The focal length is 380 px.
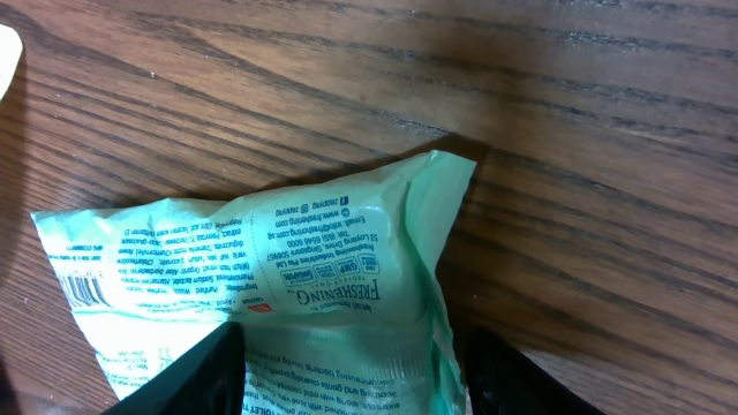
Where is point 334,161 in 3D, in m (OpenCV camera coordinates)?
(-0.008, -0.011, 0.097)

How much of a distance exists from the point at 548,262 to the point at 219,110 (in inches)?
3.68

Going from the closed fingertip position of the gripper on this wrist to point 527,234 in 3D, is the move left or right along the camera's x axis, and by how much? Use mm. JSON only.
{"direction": "right", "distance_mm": 38}

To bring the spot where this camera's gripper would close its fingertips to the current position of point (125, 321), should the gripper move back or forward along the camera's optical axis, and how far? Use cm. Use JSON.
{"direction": "forward", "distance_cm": 1.8}

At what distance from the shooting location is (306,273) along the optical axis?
0.279 feet

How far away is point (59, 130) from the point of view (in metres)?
0.122

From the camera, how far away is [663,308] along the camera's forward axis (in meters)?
0.084

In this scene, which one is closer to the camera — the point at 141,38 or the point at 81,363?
the point at 141,38

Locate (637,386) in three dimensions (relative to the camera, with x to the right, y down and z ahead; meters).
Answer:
(0.067, 0.044, 0.091)

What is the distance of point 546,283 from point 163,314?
103 millimetres

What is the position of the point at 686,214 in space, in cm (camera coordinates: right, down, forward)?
(6.7, 0.2, 7.7)

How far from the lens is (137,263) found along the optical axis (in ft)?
0.333

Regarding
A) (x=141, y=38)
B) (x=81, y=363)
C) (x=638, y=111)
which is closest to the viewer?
(x=638, y=111)

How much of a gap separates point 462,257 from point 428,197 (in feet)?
0.074

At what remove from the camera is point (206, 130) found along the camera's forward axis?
10.5 cm

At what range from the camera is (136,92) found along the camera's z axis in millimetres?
109

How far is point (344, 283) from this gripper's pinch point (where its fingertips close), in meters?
0.022

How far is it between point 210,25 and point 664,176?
0.112m

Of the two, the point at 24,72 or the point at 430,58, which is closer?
the point at 430,58

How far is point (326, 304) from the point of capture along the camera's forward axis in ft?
0.284

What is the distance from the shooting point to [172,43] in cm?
10.1

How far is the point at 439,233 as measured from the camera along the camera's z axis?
3.29 inches

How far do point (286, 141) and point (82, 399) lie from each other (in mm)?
158

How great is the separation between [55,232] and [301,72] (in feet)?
0.289

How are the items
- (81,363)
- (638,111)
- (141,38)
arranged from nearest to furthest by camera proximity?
(638,111)
(141,38)
(81,363)

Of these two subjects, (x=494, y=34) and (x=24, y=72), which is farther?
(x=24, y=72)

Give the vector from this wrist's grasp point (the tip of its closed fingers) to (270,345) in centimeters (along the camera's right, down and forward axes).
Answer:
(-2.4, 0.1, 0.1)
